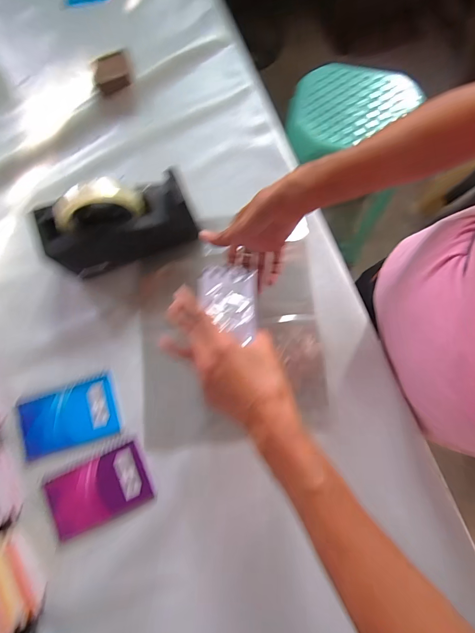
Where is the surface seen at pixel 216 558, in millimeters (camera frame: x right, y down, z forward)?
(-25, 303, 421)

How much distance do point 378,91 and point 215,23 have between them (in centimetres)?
48.5

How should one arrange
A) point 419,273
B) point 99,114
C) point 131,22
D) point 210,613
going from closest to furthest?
1. point 419,273
2. point 210,613
3. point 99,114
4. point 131,22

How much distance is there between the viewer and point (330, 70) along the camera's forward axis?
2.773 feet

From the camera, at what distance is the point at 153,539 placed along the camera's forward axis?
0.42 metres

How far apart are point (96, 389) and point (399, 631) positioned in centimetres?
39.8

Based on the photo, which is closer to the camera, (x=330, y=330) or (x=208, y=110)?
(x=330, y=330)

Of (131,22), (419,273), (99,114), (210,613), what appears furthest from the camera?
(131,22)

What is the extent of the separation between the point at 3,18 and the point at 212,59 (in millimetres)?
417

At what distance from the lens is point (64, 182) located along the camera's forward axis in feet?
1.74

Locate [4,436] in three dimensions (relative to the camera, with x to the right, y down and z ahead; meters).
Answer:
(-0.309, 0.158, 0.451)

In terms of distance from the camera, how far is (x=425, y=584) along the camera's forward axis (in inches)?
8.96

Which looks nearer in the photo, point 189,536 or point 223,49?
point 189,536

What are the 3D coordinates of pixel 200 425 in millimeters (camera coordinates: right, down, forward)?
(-49, 148, 452)

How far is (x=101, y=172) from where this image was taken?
0.53 m

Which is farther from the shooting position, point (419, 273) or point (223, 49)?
point (223, 49)

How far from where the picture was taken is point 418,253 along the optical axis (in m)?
0.38

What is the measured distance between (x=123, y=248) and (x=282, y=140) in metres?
0.31

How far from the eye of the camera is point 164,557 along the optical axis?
1.381 feet

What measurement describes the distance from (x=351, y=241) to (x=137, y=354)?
39.56 inches

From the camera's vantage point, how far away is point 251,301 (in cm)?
34.6

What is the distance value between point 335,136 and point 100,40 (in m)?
0.56

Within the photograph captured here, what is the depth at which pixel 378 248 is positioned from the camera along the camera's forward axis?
141.3 centimetres
